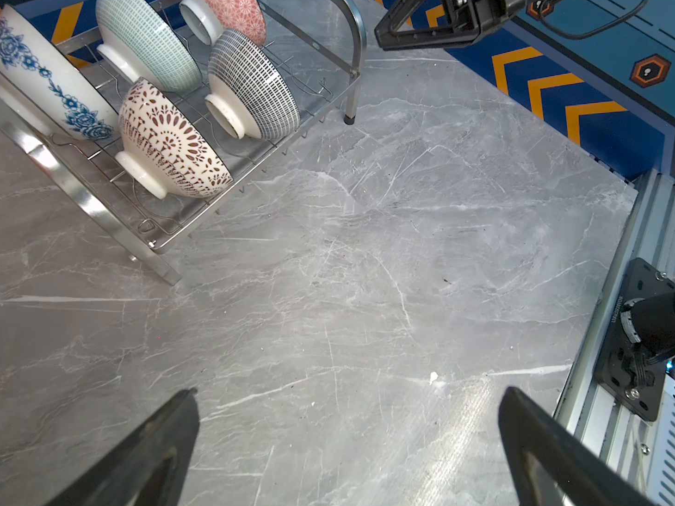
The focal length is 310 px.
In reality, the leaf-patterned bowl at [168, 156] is 6.4 centimeters wide.
